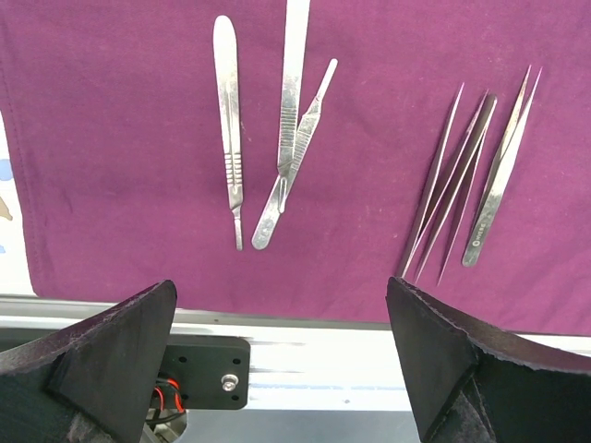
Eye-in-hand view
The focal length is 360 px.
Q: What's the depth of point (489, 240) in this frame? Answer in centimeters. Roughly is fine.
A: ~25 cm.
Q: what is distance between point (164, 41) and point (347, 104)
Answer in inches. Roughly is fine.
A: ~4 in.
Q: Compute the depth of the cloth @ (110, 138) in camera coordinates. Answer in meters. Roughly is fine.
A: ~0.21 m.
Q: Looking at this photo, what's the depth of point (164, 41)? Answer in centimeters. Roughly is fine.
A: ~19 cm.
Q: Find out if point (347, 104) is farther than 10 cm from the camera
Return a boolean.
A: True
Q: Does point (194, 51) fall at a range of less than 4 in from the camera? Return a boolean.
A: False
